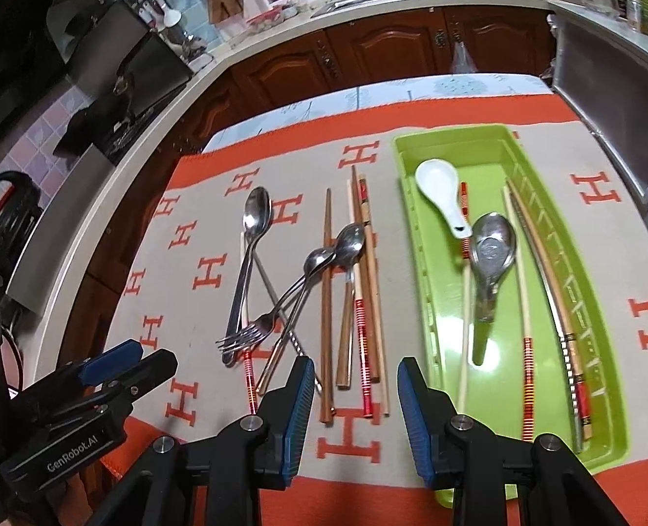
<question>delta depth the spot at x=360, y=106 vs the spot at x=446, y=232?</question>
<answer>About 19.3 cm.</answer>
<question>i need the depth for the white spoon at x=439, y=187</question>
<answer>About 25.9 cm.</answer>
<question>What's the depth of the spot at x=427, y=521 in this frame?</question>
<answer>About 13.0 cm.</answer>
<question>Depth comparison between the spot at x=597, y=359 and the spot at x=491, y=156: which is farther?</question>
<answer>The spot at x=491, y=156.</answer>
